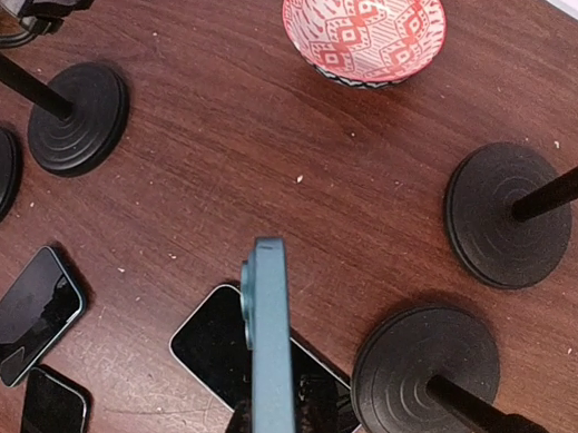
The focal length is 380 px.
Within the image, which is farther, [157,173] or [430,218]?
[157,173]

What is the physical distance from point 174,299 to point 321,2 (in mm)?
264

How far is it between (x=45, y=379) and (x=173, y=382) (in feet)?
0.423

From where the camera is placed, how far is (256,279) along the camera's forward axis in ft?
0.276

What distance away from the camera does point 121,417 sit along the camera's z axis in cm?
26.4

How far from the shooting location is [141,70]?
309 mm

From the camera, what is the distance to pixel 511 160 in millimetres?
251

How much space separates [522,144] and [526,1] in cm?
16.5

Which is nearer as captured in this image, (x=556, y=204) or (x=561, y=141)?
(x=556, y=204)

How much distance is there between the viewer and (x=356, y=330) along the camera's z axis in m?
0.260

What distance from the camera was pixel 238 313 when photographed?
0.263 metres

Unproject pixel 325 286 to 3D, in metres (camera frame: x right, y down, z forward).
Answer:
(0.026, 0.050, 0.267)

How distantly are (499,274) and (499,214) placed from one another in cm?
4.3

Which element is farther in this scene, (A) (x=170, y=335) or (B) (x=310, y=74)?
(B) (x=310, y=74)

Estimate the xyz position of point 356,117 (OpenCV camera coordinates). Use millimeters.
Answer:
(53, -77, 284)

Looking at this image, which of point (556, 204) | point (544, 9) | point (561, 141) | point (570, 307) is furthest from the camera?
point (544, 9)

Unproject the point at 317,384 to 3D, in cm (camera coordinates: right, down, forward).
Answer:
(2.1, 11.9, 25.1)

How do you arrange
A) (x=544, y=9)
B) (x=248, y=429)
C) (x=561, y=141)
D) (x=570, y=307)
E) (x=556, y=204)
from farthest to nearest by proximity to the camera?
(x=544, y=9), (x=561, y=141), (x=570, y=307), (x=556, y=204), (x=248, y=429)

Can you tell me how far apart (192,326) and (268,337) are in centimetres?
20.7

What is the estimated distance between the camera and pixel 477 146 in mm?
272

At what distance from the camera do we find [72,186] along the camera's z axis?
29.9 centimetres

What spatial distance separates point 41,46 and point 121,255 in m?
0.269

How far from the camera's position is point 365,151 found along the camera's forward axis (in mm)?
279
